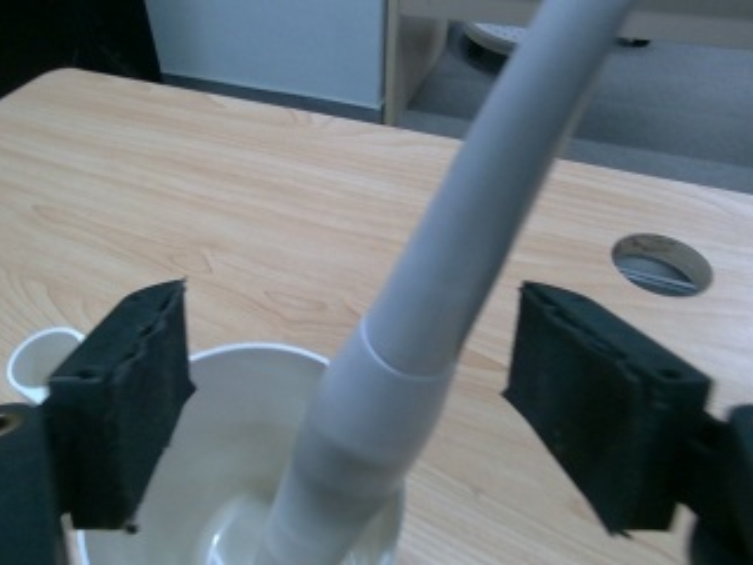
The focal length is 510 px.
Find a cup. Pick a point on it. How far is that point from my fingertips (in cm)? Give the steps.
Where the fingertips would meet: pixel (347, 311), depth: about 11.2 cm
Cup: pixel (45, 347), depth: about 15.1 cm
Forward = object depth - fingertip depth = 15.1 - 11.2 = 3.9 cm
Right of the fingertips: about -8.6 cm
Down from the fingertips: about 1.3 cm
Straight-line distance = sqrt(forward^2 + right^2 + down^2) = sqrt(3.9^2 + (-8.6)^2 + 1.3^2) = 9.5 cm
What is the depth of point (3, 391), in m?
0.26
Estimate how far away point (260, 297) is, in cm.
28.6
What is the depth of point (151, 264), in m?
0.31
